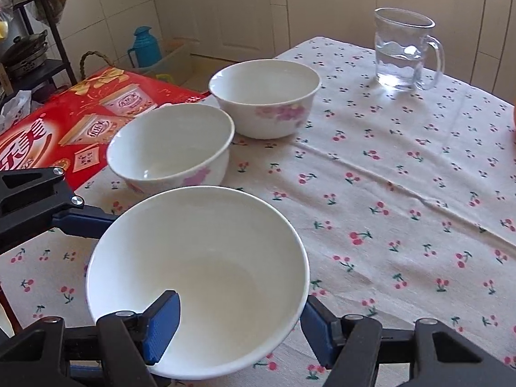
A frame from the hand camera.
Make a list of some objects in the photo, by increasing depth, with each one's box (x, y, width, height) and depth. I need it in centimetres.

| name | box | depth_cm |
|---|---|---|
| glass mug | [375, 8, 70, 82] | 33.1 |
| metal cooking pot | [1, 30, 46, 39] | 102.1 |
| blue plastic jug | [127, 26, 35, 42] | 144.1 |
| plastic storage bin | [132, 40, 61, 45] | 157.2 |

